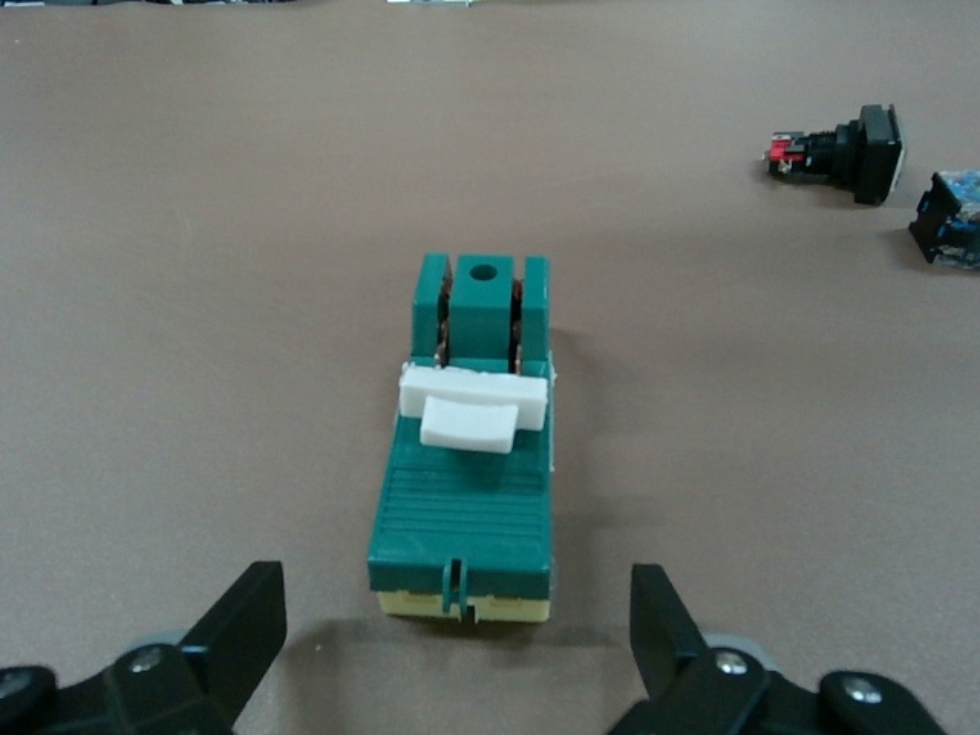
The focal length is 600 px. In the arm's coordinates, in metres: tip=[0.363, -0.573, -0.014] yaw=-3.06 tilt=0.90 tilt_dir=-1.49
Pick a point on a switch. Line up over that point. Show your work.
Switch: pixel (467, 444)
Going straight down, the gripper lands at: (457, 598)
Offset right in the image ≈ 0.005 m
Offset up in the image ≈ 0.015 m
Image right, in the arm's axes = (cos(yaw), sin(yaw)) = (cos(-3.06), sin(-3.06)) = (-0.997, -0.082)
Image up, in the arm's axes = (-sin(yaw), cos(yaw)) = (0.082, -0.997)
Move = offset right × image right + offset up × image up = 0.005 × (-0.997, -0.082) + 0.015 × (0.082, -0.997) = (-0.004, -0.015) m
Goal = tip + move = (0.363, -0.573) + (-0.004, -0.015) = (0.359, -0.588) m
Length of the move = √((-0.004)² + (-0.015)²) = 0.016 m
Lined up to begin with (within 0.02 m)? 0.016 < 0.02, so yes
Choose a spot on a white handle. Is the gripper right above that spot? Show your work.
White handle: pixel (472, 411)
Going straight down, the gripper lands at: (457, 598)
Offset right in the image ≈ 0.006 m
Offset up in the image ≈ 0.025 m
Image right, in the arm's axes = (cos(yaw), sin(yaw)) = (cos(-3.06), sin(-3.06)) = (-0.997, -0.082)
Image up, in the arm's axes = (-sin(yaw), cos(yaw)) = (0.082, -0.997)
Move = offset right × image right + offset up × image up = 0.006 × (-0.997, -0.082) + 0.025 × (0.082, -0.997) = (-0.004, -0.025) m
Goal = tip + move = (0.363, -0.573) + (-0.004, -0.025) = (0.359, -0.598) m
Length of the move = √((-0.004)² + (-0.025)²) = 0.025 m
Lined up (within 0.02 m)? 0.025 ≥ 0.02, so no
